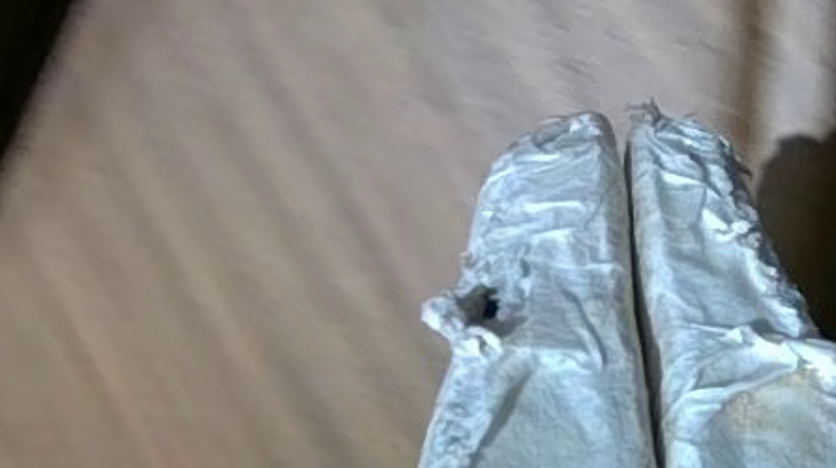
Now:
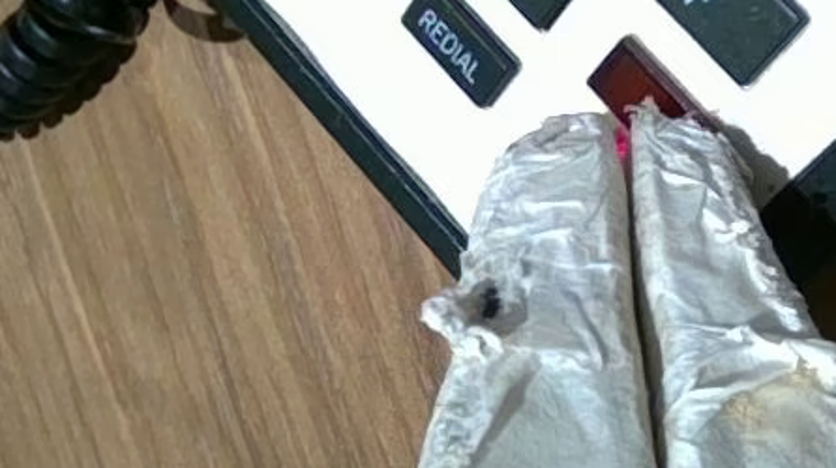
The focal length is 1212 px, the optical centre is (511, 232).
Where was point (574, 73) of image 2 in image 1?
out of view
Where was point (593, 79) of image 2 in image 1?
out of view
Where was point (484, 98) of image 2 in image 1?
out of view
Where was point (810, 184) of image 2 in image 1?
out of view
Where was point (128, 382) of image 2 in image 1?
out of view
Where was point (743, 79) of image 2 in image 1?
out of view
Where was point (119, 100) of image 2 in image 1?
out of view
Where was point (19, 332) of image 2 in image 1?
out of view
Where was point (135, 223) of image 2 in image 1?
out of view
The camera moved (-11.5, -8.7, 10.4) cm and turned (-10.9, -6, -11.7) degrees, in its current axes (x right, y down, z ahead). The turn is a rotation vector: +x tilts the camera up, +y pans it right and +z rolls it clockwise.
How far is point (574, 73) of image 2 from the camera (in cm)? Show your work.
Same point in image 1: out of view, so can't triangulate
Estimated depth ≈ 13.2 cm
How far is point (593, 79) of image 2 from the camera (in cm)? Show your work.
Same point in image 1: out of view, so can't triangulate
Estimated depth ≈ 13.0 cm
